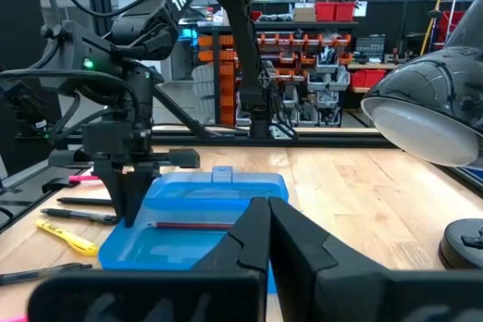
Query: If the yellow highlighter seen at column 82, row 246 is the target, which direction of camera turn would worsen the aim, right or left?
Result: right
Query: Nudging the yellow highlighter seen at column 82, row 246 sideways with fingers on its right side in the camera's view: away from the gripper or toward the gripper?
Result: away from the gripper
